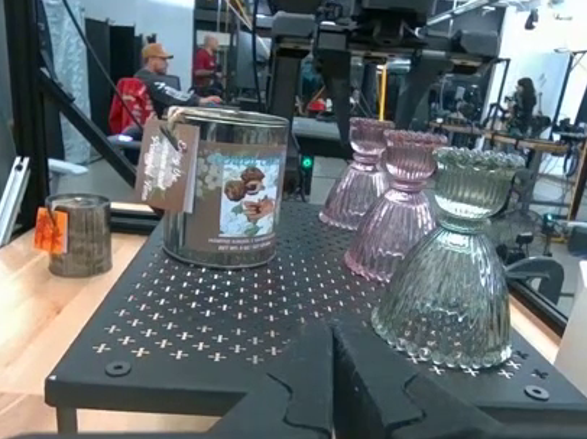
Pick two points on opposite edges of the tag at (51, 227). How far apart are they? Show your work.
True size ≈ 5.0 cm
Edge pixels: (51, 213), (51, 253)
Size in pixels = 253 − 213 = 40 px
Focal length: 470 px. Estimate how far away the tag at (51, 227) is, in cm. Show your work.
Distance from the camera = focal length × true size / size in pixels = 470 × 5.0 / 40 = 58.8 cm
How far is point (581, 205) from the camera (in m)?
3.760
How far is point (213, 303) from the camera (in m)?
0.246
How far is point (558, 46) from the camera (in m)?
4.120
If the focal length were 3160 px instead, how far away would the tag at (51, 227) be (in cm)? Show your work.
Distance from the camera = focal length × true size / size in pixels = 3160 × 5.0 / 40 = 395.0 cm
